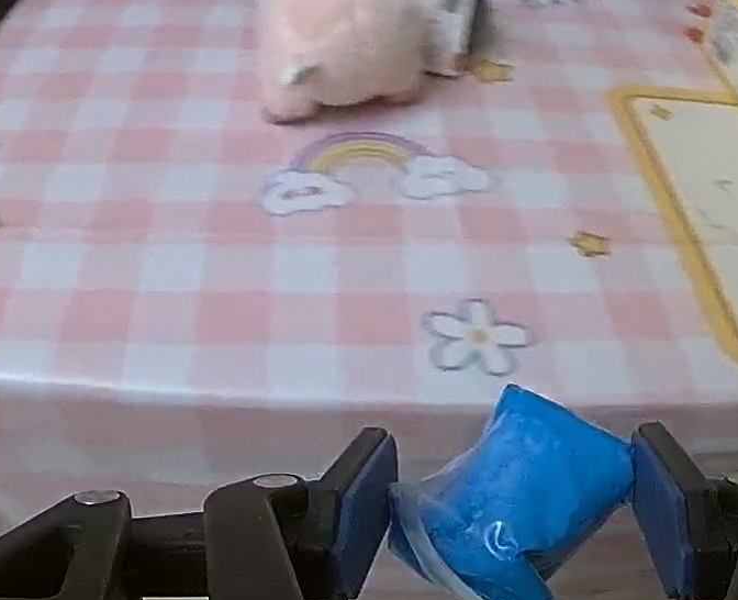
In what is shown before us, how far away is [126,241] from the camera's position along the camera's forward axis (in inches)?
12.76

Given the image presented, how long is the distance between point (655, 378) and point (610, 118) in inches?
6.98

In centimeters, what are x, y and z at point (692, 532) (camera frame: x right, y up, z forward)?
(4.0, -3.0, 9.5)

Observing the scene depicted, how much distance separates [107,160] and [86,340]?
106 mm

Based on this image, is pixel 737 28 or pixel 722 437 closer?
pixel 722 437

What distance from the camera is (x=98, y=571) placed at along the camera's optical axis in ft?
0.266

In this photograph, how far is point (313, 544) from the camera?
101 mm

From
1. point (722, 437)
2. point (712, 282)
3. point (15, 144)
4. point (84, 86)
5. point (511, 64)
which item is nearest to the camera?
point (722, 437)

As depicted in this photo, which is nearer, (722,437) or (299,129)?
(722,437)

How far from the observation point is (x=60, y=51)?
0.425 meters

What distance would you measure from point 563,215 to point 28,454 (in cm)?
24.5

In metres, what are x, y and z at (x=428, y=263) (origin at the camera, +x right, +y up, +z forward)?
(0.024, 0.015, 0.328)

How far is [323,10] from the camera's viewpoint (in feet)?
1.129

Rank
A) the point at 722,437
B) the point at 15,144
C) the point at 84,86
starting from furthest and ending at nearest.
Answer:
the point at 84,86
the point at 15,144
the point at 722,437

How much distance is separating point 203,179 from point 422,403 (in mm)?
146

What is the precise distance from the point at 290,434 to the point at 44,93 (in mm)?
234

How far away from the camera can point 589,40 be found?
47.5 centimetres

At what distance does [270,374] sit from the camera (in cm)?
28.5

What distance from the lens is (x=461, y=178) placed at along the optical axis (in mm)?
367

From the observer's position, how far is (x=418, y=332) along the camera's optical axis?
0.302 metres

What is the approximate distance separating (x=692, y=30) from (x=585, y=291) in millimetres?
286

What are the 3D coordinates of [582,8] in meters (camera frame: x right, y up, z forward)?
(0.138, 0.194, 0.509)

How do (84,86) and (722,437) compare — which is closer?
(722,437)
